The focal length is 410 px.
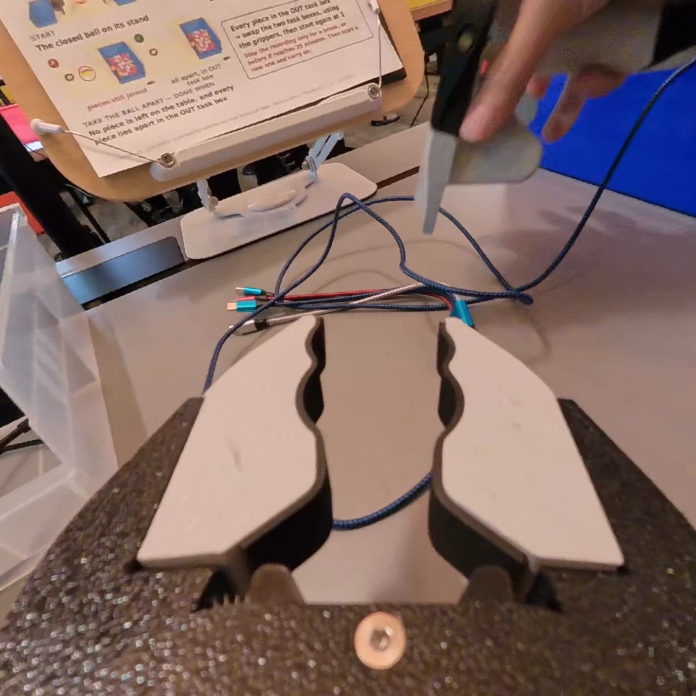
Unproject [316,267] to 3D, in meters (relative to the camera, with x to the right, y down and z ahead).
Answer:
(-0.024, -0.069, 0.359)

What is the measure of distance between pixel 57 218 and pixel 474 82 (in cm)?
75.0

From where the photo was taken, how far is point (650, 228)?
0.961 ft

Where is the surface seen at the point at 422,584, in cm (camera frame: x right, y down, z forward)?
(3.0, 9.3, 15.8)

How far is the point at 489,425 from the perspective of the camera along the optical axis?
0.082 metres

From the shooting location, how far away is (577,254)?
0.292m

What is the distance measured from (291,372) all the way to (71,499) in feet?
0.472

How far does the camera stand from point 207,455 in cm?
8.0

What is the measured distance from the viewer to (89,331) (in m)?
0.392

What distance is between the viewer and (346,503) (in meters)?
0.194

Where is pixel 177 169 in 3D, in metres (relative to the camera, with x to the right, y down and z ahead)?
(-0.134, -0.144, 0.351)

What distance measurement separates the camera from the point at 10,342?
0.187 metres

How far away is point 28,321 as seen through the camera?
22.7 cm

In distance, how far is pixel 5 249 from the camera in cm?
37.4

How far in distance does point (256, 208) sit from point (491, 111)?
1.176 ft
